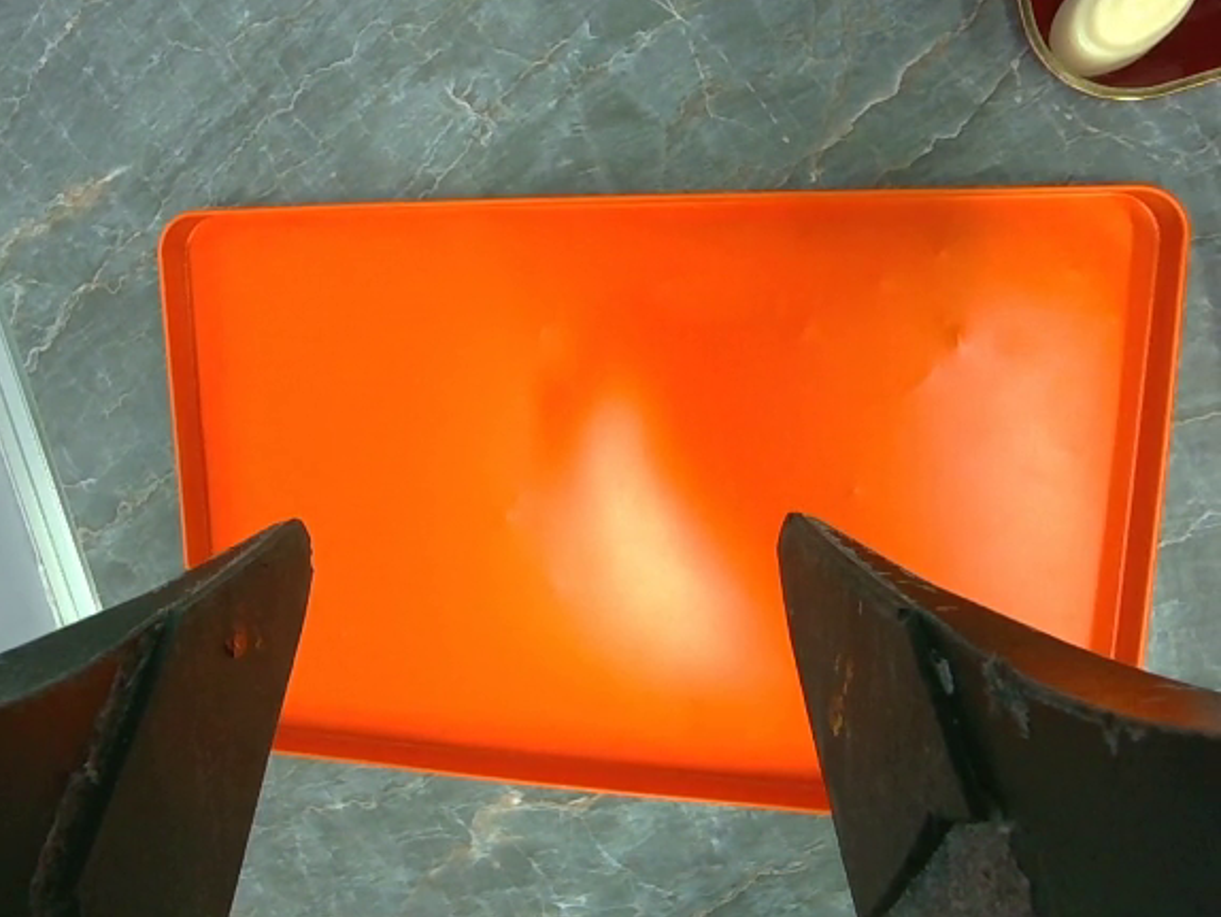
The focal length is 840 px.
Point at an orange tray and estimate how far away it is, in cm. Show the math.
Location: (543, 422)
Edges: (184, 513), (1160, 494)
Size in pixels = sqrt((1160 - 184)^2 + (513 - 494)^2) = 976 px
Actual size ≈ 33.1 cm
Depth = focal length * actual size / size in pixels = 840 * 33.1 / 976 = 28.5 cm
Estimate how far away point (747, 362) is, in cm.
27.1
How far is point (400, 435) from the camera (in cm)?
29.8
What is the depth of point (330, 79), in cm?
28.3
